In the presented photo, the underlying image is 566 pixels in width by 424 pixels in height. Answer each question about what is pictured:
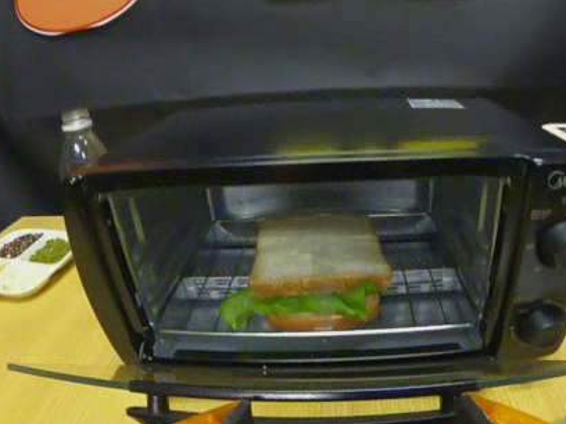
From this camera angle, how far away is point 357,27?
0.55 m

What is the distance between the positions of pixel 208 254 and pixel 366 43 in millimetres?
382

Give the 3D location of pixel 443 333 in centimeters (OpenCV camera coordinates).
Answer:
(10.7, 9.5, 27.8)

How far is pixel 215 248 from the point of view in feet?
1.34

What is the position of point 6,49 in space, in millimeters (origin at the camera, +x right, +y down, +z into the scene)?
(-477, -302, 588)

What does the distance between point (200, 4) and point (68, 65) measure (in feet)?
0.76

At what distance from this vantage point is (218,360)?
0.29m

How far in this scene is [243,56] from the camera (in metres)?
0.58

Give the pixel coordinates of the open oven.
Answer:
(337, 237)

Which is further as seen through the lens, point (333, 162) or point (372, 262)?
point (372, 262)

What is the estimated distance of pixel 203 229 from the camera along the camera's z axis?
1.387 ft

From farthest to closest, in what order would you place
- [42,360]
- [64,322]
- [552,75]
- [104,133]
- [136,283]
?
[104,133] > [552,75] > [64,322] > [42,360] > [136,283]

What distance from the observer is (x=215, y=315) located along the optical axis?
32.2 centimetres

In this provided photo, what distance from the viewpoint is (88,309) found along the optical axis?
16.08 inches

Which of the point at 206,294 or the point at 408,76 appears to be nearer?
the point at 206,294

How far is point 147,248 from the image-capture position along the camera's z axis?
12.01 inches

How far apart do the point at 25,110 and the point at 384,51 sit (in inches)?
22.70

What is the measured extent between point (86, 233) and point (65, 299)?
0.739ft
